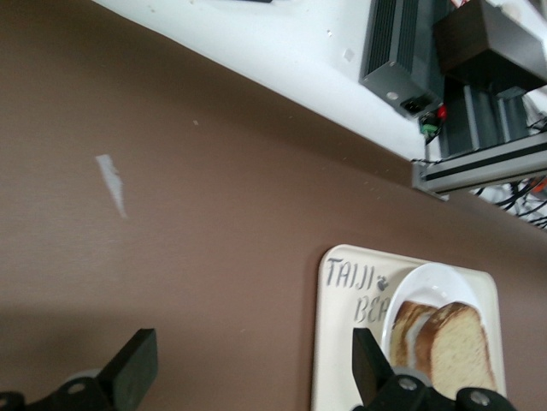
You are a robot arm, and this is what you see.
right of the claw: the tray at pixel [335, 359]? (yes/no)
Yes.
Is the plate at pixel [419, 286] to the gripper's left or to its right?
right
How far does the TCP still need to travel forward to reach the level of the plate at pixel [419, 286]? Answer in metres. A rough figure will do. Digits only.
0.26
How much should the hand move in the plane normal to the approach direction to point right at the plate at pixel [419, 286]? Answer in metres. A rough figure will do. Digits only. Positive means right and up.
(0.19, -0.06)
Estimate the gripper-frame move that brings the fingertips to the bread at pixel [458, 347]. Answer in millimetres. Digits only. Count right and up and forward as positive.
(213, -109, 193)
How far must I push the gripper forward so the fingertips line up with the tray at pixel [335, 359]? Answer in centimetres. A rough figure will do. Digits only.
18
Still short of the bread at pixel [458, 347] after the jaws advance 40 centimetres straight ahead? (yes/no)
No.
